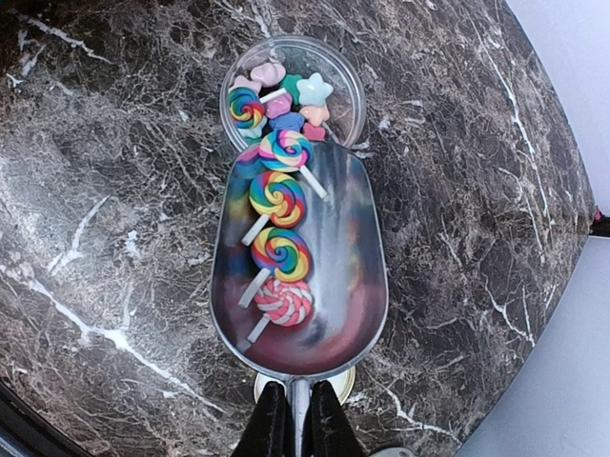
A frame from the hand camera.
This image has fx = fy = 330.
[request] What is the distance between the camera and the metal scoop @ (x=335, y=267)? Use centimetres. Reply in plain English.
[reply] The metal scoop @ (x=335, y=267) sits about 11.3 cm away.
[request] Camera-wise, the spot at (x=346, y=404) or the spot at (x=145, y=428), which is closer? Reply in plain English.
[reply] The spot at (x=145, y=428) is closer to the camera.
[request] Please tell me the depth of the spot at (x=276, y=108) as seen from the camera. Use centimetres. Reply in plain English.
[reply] Close to 19.8 cm.
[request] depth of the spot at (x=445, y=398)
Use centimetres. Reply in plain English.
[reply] Roughly 30.8 cm from the viewpoint.
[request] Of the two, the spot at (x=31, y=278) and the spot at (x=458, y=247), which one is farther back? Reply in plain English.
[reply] The farther one is the spot at (x=458, y=247).
